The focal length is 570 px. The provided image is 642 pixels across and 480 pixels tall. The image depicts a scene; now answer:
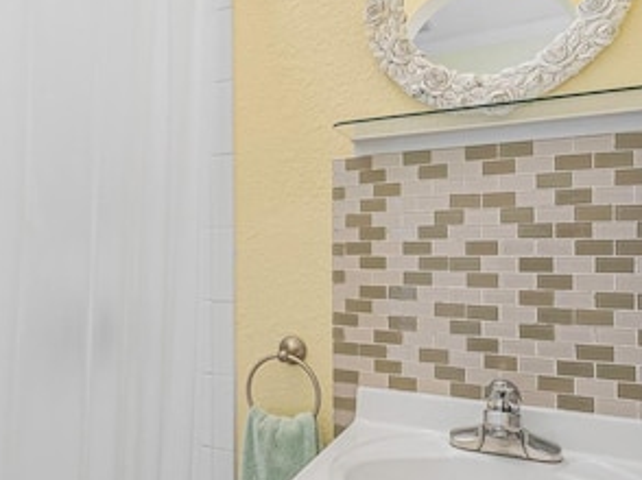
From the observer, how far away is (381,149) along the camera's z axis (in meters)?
1.22

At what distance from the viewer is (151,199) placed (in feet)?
3.60

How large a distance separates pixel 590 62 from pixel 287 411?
0.91 meters

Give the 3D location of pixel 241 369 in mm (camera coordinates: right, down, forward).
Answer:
(-199, 309, 1339)

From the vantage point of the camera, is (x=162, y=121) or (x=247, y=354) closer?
(x=162, y=121)

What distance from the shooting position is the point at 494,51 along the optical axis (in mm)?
1157

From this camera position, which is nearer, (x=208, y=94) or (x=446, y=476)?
(x=446, y=476)

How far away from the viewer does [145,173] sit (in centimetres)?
108

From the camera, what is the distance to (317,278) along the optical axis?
50.2 inches

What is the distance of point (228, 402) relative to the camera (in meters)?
1.34

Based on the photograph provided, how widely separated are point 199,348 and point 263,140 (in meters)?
0.50

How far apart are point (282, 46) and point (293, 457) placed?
2.97ft

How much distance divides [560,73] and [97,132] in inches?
32.6

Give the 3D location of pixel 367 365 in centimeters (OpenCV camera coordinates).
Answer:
(9, 26, 121)

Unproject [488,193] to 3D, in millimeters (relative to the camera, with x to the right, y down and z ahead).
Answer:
(299, -87, 1147)

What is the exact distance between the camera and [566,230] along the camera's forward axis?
1.10 m

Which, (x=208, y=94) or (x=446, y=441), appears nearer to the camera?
(x=446, y=441)

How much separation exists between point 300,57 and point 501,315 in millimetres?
692

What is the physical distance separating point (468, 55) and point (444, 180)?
24 centimetres

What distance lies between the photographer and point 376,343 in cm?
121

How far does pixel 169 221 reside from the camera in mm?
1149
